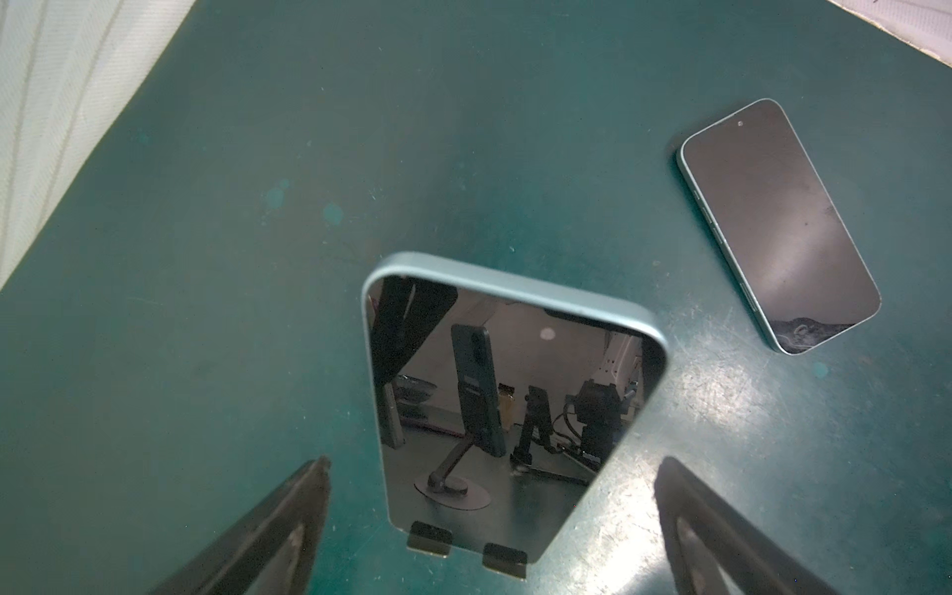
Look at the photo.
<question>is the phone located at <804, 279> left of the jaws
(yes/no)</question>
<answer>No.</answer>
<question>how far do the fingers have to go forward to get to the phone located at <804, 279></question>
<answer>Looks like 0.133 m.</answer>
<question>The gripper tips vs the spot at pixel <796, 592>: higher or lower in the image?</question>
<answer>The gripper tips are higher in the image.</answer>
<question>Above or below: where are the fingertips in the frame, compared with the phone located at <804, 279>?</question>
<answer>The fingertips appear below the phone located at <804, 279> in the frame.</answer>
